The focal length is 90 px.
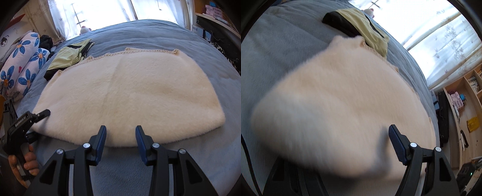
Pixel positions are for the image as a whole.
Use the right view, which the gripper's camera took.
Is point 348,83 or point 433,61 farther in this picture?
point 433,61

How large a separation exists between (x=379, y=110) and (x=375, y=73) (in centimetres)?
7.7

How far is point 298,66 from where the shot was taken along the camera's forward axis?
0.10 m

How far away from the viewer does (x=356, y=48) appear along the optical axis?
17.6 centimetres

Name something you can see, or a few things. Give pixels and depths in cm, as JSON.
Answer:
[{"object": "garment", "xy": [339, 105], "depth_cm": 9.2}]

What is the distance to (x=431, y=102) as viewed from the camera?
70.0cm

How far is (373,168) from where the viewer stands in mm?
77

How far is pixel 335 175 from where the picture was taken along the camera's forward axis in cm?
6.2

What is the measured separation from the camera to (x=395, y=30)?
2.816ft

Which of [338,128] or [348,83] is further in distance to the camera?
[348,83]

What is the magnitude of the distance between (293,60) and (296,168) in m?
0.13

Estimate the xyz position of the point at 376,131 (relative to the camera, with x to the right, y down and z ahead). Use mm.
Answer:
(18, 34, 104)

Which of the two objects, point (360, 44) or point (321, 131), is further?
point (360, 44)

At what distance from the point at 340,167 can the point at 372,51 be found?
0.850 feet

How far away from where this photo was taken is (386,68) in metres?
0.21

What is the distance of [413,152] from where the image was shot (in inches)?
2.57

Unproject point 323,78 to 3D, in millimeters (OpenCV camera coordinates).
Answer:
(-42, -27, 96)

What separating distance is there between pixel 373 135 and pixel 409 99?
0.16 meters
